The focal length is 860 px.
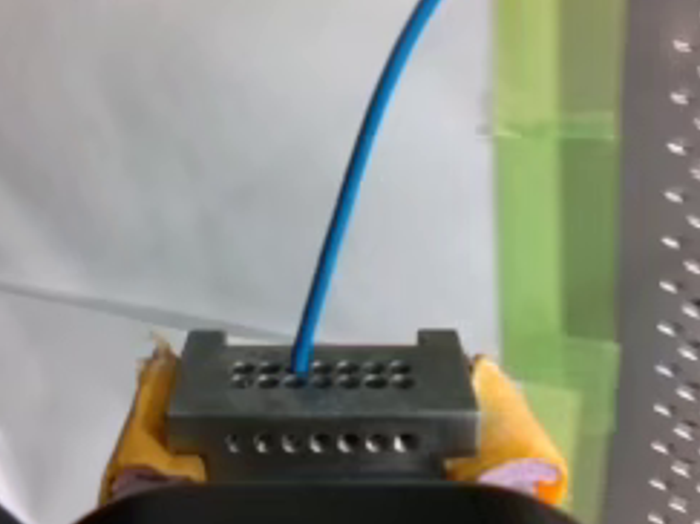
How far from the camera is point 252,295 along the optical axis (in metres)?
0.460

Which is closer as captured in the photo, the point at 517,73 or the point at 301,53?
the point at 517,73

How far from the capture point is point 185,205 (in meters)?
0.457

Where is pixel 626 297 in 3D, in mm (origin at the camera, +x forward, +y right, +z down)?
(383, 120, 16)

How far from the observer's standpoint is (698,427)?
0.394 metres

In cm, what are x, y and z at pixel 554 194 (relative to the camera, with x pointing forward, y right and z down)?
(37.8, 8.8, -2.9)

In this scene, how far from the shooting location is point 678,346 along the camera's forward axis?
383 mm

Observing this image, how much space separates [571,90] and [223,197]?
0.594 feet

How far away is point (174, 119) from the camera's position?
43.8 centimetres

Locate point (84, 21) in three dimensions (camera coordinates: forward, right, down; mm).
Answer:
(435, -134, -122)

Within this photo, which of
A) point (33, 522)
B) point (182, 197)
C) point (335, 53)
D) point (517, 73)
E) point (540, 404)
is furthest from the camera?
point (33, 522)

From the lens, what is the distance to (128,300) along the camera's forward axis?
49.8 centimetres

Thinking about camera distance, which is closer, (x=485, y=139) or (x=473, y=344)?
(x=485, y=139)

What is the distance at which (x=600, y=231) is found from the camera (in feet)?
1.237

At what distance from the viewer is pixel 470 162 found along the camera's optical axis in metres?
0.386

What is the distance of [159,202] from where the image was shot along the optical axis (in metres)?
0.463

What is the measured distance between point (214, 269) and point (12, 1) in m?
0.174

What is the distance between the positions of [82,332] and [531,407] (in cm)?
27.1

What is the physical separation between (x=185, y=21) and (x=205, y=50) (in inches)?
0.65

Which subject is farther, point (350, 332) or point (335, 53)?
point (350, 332)

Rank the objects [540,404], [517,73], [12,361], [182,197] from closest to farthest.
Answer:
[517,73] < [540,404] < [182,197] < [12,361]

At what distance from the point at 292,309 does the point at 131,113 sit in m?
0.132
